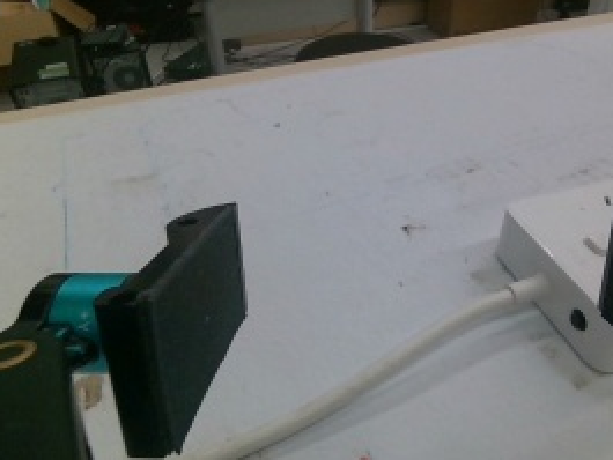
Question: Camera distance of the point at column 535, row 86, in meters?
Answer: 0.416m.

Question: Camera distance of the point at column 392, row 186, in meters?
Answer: 0.310m.

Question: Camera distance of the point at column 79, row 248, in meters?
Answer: 0.286m.

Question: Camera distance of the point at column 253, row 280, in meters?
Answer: 0.254m.

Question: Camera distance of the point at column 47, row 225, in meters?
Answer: 0.306m.

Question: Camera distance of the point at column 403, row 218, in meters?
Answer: 0.284m.

